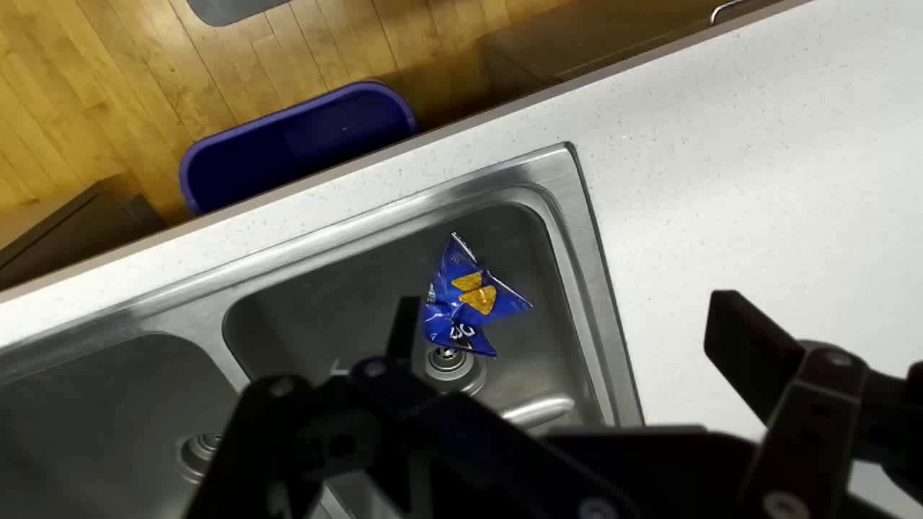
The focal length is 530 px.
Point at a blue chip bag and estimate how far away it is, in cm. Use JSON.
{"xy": [469, 298], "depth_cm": 64.4}
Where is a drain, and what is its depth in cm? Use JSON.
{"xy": [197, 449], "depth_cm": 79.5}
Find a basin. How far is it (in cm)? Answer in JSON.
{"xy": [120, 386], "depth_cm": 70.3}
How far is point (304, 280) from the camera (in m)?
0.668
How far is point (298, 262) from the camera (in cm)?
51.9
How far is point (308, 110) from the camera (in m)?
0.819
